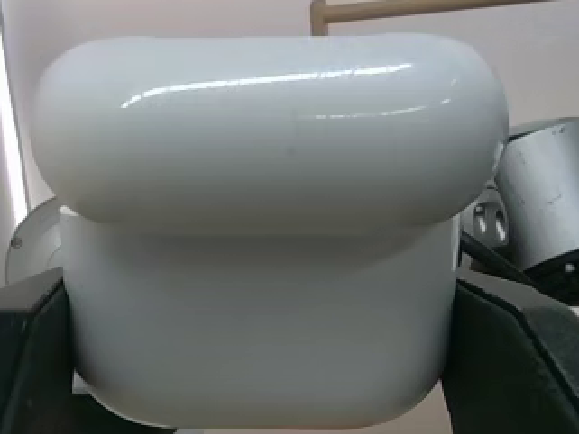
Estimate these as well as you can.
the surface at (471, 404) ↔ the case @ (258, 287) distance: 3.0 centimetres
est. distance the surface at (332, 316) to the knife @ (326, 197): not in this picture
